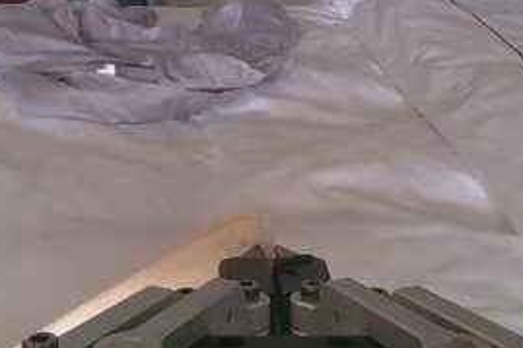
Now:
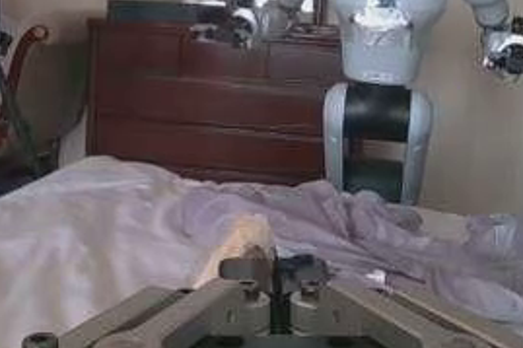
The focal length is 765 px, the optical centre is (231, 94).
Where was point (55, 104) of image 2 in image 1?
out of view
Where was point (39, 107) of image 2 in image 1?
out of view
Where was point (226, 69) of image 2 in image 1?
out of view
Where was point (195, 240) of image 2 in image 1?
out of view
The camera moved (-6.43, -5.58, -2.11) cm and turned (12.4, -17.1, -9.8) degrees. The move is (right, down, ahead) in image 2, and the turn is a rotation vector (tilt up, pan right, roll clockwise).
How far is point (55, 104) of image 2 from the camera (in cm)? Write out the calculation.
Same point in image 1: out of view, so can't triangulate
Depth ≈ 325.3 cm
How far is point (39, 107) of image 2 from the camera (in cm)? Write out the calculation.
Same point in image 1: out of view, so can't triangulate
Depth ≈ 314.8 cm
